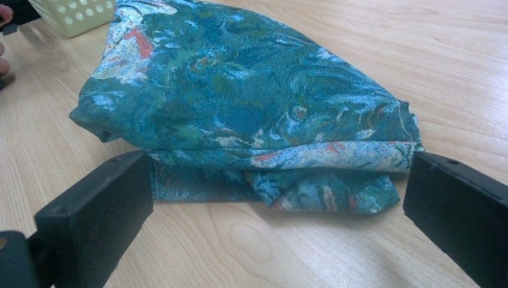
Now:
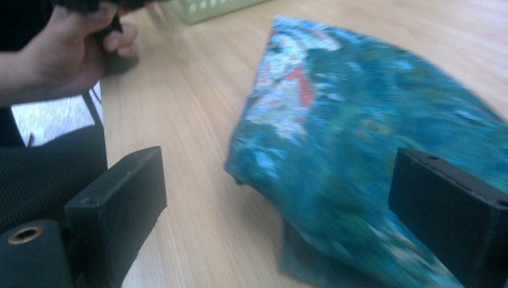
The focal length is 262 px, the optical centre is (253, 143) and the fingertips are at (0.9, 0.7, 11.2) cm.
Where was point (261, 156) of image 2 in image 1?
[99, 97]
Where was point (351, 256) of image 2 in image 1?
[190, 157]
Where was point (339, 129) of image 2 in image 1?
[174, 67]
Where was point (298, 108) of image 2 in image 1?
[139, 60]
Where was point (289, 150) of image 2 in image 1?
[128, 90]
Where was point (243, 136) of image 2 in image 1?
[88, 90]
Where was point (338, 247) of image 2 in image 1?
[179, 154]
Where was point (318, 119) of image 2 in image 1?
[156, 65]
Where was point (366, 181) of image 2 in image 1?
[199, 100]
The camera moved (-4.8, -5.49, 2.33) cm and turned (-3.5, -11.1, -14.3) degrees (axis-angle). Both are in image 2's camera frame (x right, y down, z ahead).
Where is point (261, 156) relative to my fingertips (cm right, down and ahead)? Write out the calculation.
Match in image 1: (99, 97)
Lens distortion: small
Corrected for the turn = (99, 97) rotated by (3.5, 11.1, 14.3) degrees = (175, 57)
Parallax in y = 57 − 156 = -99 px
Pixels from centre = 57 − 143 = -86 px
Depth = (focal length × move down − pixels from centre × move ahead) / parallax = (262 × (-5.49) − (-86) × 2.33) / (-99) = (-1438.38 − (-200.38)) / (-99) = -1238 / (-99) = 12.5 cm
Right of the camera = (x − centre x) × depth / focal length = (261 − 253) × 12.5 / 262 = 0.4 cm
Down from the camera = (y − centre y) × depth / focal length = (156 − 143) × 12.5 / 262 = 0.6 cm
From the fingertips = (right, down, depth) − fingertips = (0.4, 0.6, 12.5) − (0.9, 0.7, 11.2) = (-0.5, -0.1, 1.3) cm
Is that point where the fingertips would close? maybe
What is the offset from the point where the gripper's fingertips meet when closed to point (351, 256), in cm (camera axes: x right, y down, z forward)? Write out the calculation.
Match in image 1: (190, 157)
Lens distortion: small
Corrected for the turn = (190, 157) rotated by (3.5, 11.1, 14.3) degrees = (242, 132)
Parallax in y = 132 − 256 = -124 px
Pixels from centre = 132 − 143 = -11 px
Depth = (focal length × move down − pixels from centre × move ahead) / parallax = (262 × (-5.49) − (-11) × 2.33) / (-124) = (-1438.38 − (-25.63)) / (-124) = -1412.75 / (-124) = 11.4 cm
Right of the camera = (x − centre x) × depth / focal length = (351 − 253) × 11.4 / 262 = 4.3 cm
Down from the camera = (y − centre y) × depth / focal length = (256 − 143) × 11.4 / 262 = 4.9 cm
From the fingertips = (right, down, depth) − fingertips = (4.3, 4.9, 11.4) − (0.9, 0.7, 11.2) = (3.4, 4.2, 0.2) cm
Is that point where the fingertips would close? no
